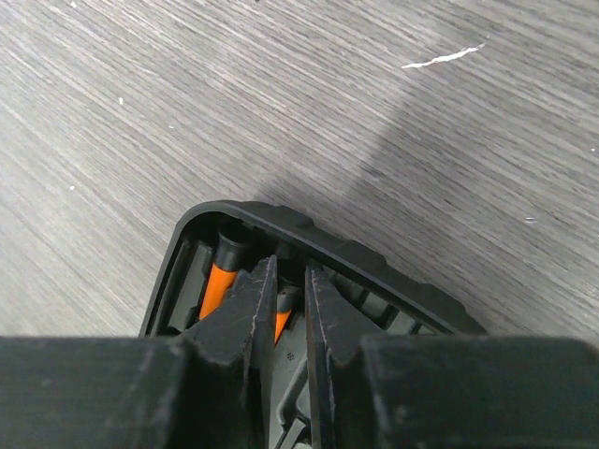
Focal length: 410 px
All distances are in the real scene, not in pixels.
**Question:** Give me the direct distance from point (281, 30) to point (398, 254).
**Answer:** Around 100 millimetres

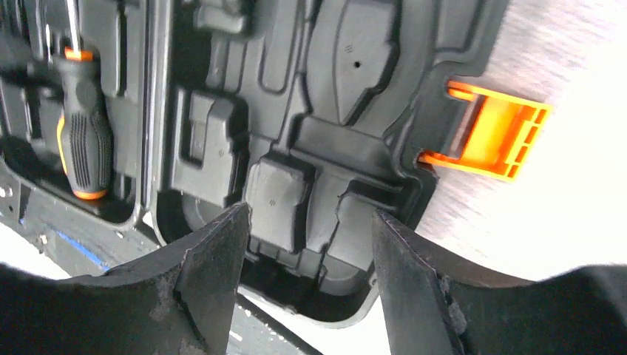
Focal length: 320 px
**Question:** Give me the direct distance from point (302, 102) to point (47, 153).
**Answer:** Around 215 millimetres

